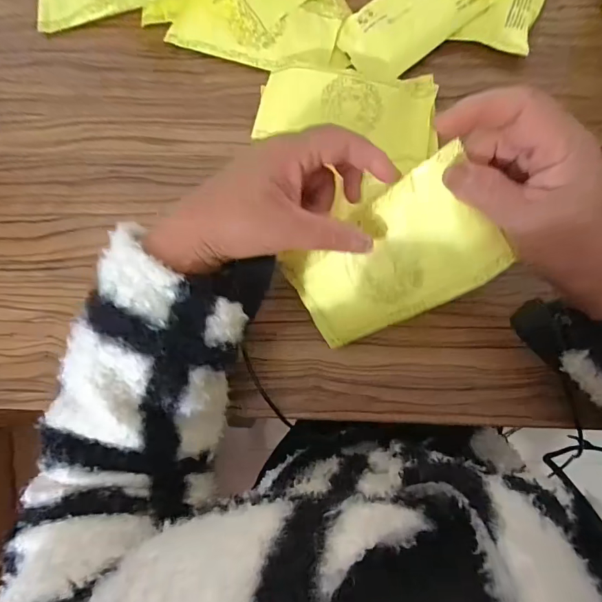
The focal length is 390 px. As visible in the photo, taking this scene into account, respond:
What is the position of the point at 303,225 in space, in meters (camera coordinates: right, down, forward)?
(0.003, -0.045, 0.254)

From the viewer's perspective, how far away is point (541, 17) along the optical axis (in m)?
0.44

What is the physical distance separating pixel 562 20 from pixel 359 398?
458 millimetres

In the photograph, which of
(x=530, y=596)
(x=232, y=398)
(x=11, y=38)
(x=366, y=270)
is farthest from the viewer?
(x=11, y=38)

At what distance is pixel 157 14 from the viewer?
477 millimetres

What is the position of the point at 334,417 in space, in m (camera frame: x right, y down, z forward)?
(0.031, 0.108, 0.342)

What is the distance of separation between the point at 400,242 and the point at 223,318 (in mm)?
130

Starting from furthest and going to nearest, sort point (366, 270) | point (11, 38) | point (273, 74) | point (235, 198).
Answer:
1. point (11, 38)
2. point (273, 74)
3. point (366, 270)
4. point (235, 198)

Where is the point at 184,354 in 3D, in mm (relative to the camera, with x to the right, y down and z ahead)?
(-75, 37, 258)

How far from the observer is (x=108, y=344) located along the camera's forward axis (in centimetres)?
25.4

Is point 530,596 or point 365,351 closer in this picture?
point 530,596

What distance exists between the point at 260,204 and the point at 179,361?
0.11 m

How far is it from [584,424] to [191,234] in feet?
1.13

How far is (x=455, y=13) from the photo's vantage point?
1.407ft

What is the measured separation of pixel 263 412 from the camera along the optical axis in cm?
33.3

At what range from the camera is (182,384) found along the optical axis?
0.27 metres

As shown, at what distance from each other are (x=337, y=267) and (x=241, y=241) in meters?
0.08

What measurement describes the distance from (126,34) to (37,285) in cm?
28.9

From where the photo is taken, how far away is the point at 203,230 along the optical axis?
25.6 cm

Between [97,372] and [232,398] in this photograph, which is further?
[232,398]

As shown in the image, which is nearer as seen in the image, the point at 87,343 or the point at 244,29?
the point at 87,343

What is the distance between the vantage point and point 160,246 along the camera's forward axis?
254mm

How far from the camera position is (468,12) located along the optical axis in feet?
1.40
